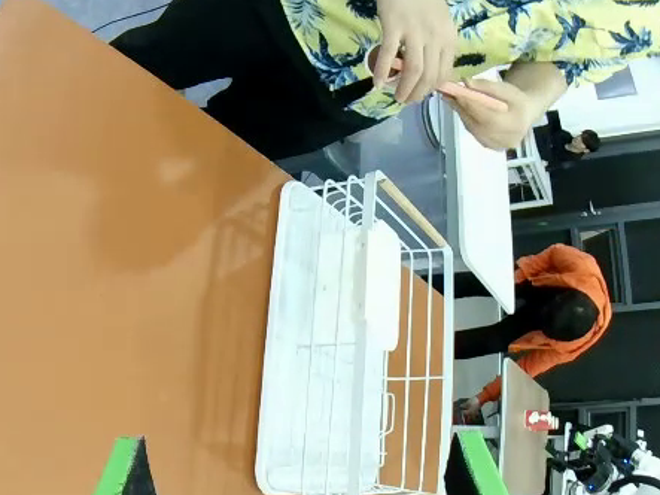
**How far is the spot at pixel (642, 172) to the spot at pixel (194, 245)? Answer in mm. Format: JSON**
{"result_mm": 5322}

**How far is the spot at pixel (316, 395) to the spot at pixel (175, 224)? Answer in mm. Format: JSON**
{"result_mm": 328}

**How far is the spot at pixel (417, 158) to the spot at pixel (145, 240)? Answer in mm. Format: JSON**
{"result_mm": 2934}

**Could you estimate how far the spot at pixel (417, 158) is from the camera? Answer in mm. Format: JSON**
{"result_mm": 3304}

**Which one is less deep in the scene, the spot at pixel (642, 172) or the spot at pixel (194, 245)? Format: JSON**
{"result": "spot at pixel (194, 245)"}

